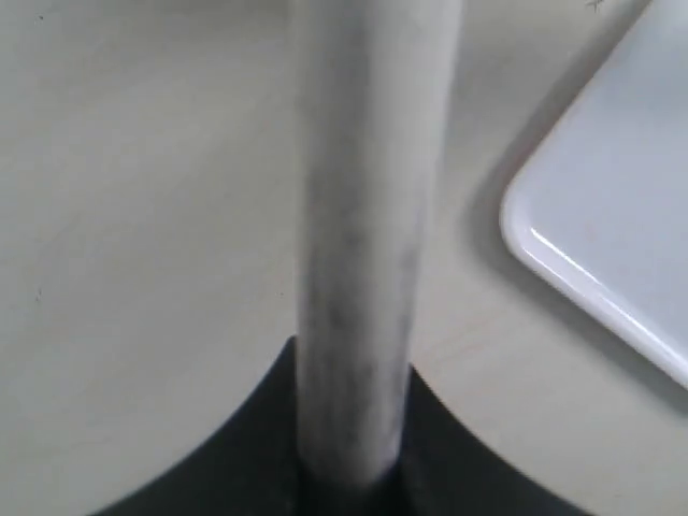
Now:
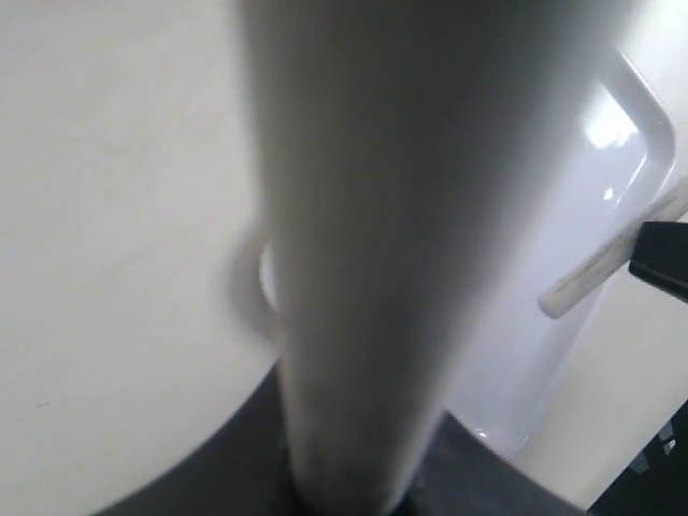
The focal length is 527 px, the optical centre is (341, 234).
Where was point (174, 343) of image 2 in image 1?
[418, 270]
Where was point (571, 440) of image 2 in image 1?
out of view
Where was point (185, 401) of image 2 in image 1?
[427, 317]
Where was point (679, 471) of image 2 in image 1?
out of view
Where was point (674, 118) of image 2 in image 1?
out of view
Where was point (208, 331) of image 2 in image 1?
[445, 261]
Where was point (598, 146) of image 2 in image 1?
out of view
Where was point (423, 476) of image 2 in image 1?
on the gripper
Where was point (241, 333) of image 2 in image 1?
[474, 264]
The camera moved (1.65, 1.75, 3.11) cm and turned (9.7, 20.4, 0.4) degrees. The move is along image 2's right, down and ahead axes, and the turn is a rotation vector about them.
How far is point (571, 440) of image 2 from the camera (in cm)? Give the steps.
Same point in image 1: out of view, so can't triangulate
Depth by eye ≈ 33.3 cm
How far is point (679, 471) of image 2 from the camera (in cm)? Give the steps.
Same point in image 1: out of view, so can't triangulate
Depth by eye ≈ 37.1 cm
